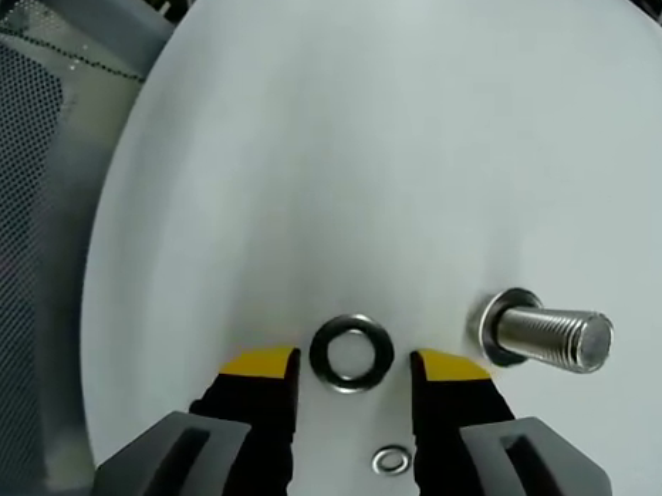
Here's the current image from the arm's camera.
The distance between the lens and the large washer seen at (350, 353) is 13 centimetres.
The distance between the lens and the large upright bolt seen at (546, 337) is 8 centimetres.
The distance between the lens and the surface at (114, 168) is 15 centimetres.
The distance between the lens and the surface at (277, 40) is 15 centimetres.
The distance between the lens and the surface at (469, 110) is 14 centimetres.
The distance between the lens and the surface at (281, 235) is 14 centimetres.
